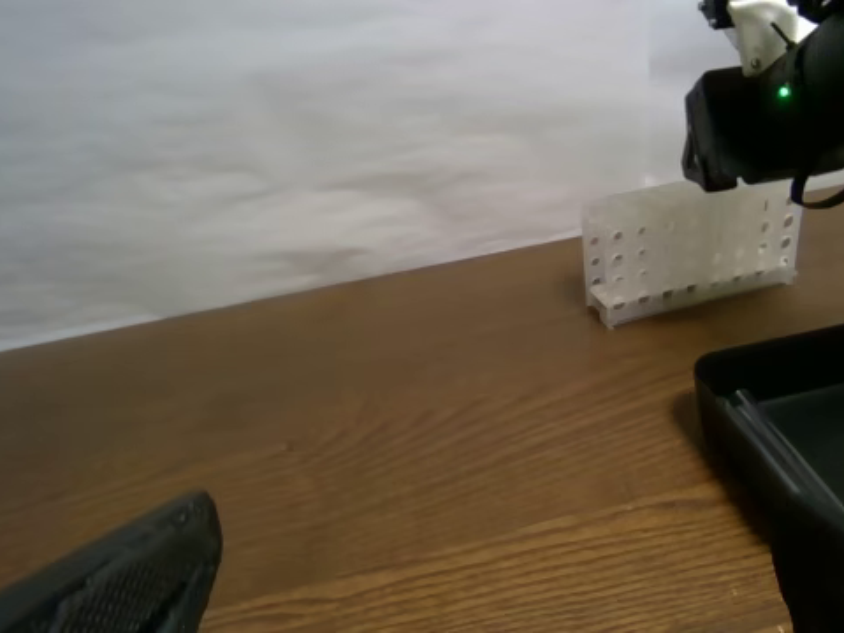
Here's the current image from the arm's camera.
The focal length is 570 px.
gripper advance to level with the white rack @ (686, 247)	37.6 centimeters
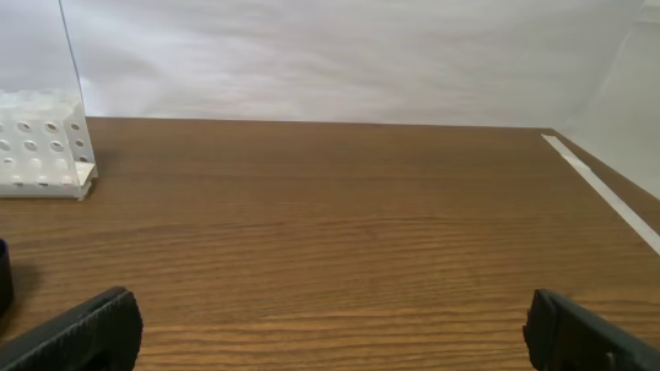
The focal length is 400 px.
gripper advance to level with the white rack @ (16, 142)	26.8 centimeters
